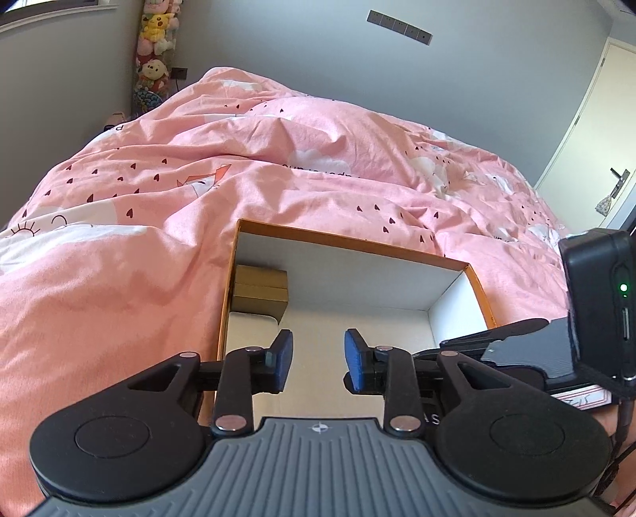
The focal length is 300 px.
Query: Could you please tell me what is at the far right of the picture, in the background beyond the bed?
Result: A white door
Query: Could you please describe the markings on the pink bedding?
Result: The pink bedding has small dark drop-like or triangular marks along with white cloud-like patches.
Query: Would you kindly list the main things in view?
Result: There is a bed with pink bedding, an open box with a small brown box inside, a black gripper, some plush toys, wall switches and a white door.
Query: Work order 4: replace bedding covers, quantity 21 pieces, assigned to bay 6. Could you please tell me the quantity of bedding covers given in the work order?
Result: The work order gives a quantity of 21 pieces.
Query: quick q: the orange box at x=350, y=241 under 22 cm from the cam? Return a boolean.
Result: False
